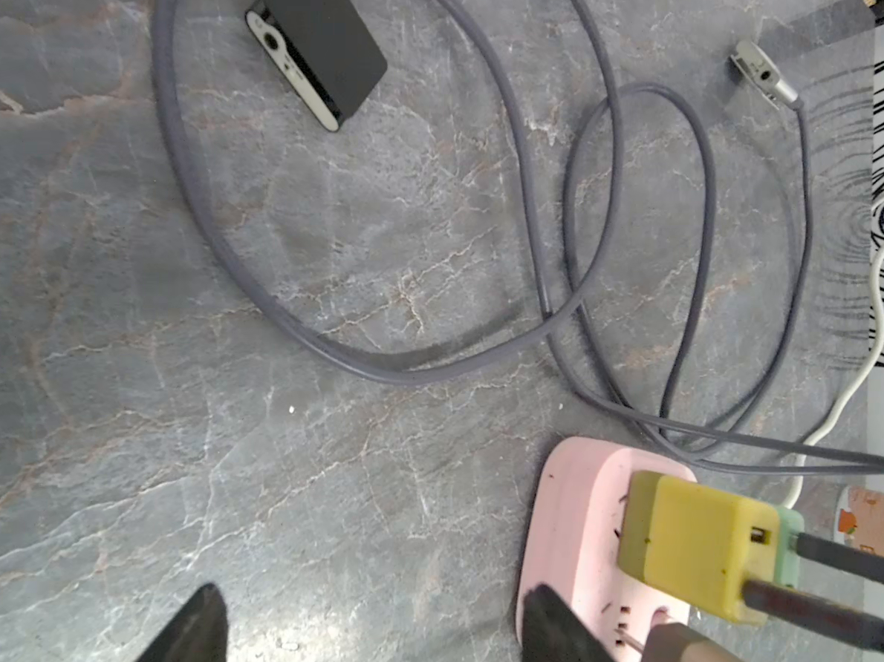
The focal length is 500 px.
Seen from the camera, does reaching the yellow adapter located at (696, 534) from its right put the hand between the charger adapter located at (304, 21) and the yellow adapter located at (696, 534)?
no
If the charger adapter located at (304, 21) and the yellow adapter located at (696, 534) swapped places, on which side of the yellow adapter located at (696, 534) would the charger adapter located at (304, 21) then be in the image, left or right?
right
